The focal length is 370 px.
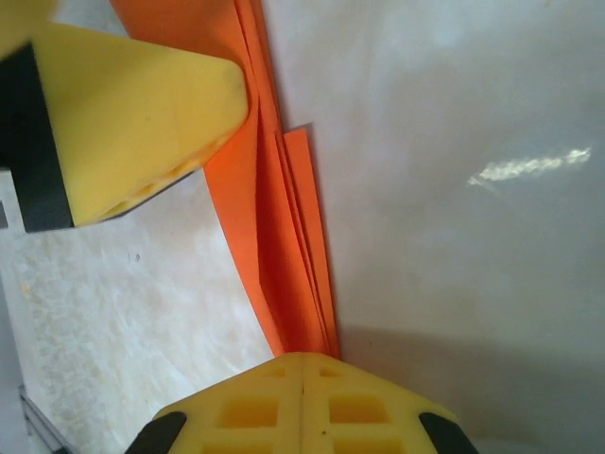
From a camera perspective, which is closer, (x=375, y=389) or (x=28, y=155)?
(x=375, y=389)

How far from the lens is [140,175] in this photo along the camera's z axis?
0.302 feet

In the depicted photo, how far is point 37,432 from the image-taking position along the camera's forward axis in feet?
1.462

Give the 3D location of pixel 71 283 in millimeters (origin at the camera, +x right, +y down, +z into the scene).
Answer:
(-157, 35, 250)

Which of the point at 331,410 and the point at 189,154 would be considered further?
the point at 189,154

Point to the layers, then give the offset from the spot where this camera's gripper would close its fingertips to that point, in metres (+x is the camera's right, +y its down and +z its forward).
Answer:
(284, 218), offset (-0.005, -0.038, 0.002)

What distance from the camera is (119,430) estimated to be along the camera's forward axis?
0.230m

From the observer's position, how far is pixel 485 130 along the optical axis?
6.5cm

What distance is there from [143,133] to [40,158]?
28mm

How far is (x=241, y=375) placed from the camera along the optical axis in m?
0.077

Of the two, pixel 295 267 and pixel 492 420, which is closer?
pixel 492 420

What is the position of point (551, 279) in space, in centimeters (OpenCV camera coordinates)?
(4.1, 0.8, 6.1)

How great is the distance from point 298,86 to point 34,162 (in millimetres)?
69

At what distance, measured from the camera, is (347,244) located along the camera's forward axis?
0.291 feet

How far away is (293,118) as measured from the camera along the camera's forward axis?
9.4cm

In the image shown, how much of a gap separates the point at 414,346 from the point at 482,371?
0.014 meters

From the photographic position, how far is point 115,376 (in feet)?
0.712

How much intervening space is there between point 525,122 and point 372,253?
1.53 inches
